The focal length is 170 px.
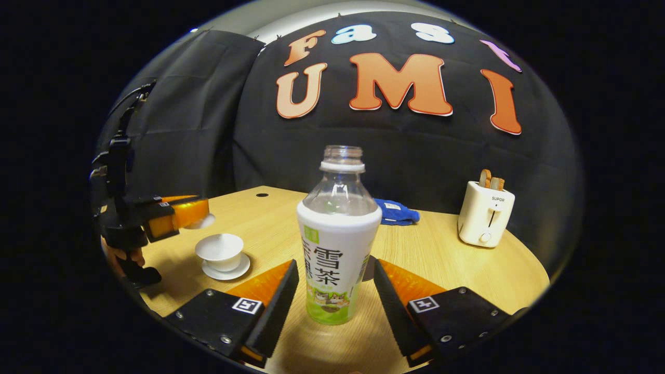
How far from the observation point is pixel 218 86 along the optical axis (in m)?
0.631

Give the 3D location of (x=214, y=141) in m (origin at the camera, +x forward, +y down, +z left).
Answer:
(0.729, -0.324, 0.672)

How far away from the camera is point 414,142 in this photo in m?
0.448

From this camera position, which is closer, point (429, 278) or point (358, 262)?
point (358, 262)

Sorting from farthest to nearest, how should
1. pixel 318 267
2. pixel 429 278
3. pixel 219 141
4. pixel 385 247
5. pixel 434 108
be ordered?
1. pixel 219 141
2. pixel 434 108
3. pixel 385 247
4. pixel 429 278
5. pixel 318 267

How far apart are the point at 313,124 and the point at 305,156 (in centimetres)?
14.7

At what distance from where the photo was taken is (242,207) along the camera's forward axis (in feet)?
1.650

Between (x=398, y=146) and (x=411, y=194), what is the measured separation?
180mm

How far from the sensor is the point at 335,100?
0.533 meters

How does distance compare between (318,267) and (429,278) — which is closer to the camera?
(318,267)

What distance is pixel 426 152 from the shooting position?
43.9cm

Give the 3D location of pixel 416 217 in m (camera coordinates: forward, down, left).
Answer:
(0.424, 0.081, -0.234)

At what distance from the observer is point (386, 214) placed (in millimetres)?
461

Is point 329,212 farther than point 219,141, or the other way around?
point 219,141

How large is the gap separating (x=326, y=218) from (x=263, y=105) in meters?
0.914

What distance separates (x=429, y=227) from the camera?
400 millimetres

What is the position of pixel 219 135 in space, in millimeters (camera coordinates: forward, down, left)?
(764, -376, 673)

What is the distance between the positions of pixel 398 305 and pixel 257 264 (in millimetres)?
243

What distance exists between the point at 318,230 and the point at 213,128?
1013 mm

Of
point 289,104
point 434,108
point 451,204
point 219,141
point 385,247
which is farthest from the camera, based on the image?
point 219,141

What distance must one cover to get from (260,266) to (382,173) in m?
0.460

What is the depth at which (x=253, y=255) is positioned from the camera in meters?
0.258

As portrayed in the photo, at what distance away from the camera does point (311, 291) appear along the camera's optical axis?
126mm
